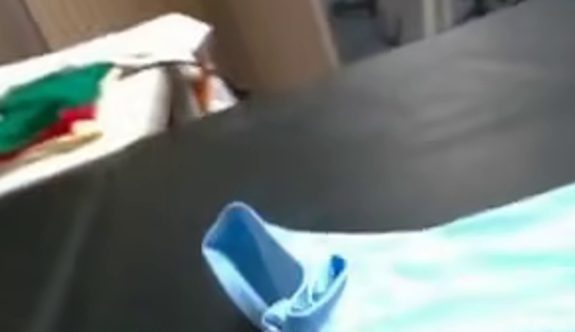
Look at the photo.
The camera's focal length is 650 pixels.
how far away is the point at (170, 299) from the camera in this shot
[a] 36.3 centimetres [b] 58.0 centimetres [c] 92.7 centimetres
a
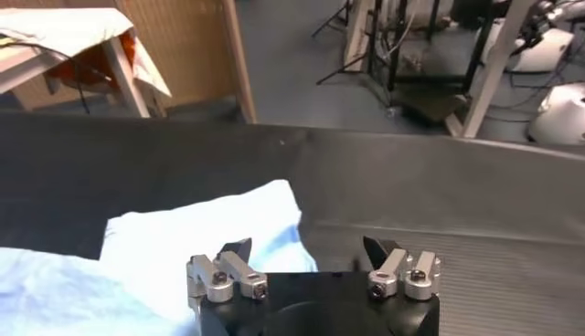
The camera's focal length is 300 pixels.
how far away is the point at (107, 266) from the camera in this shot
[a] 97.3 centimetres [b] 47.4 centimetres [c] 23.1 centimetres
c
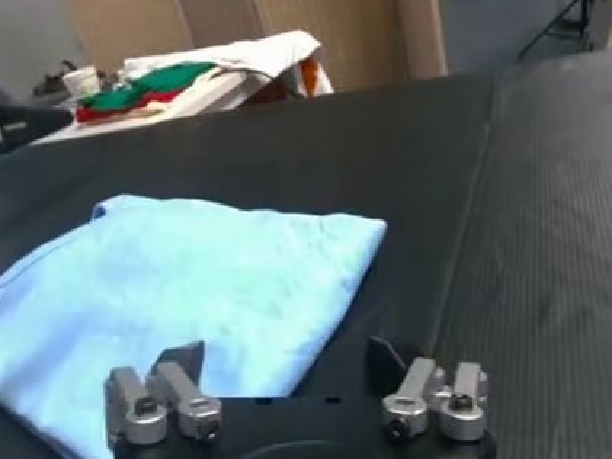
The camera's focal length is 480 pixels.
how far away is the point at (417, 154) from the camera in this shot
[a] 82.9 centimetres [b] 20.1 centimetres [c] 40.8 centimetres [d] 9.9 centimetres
c
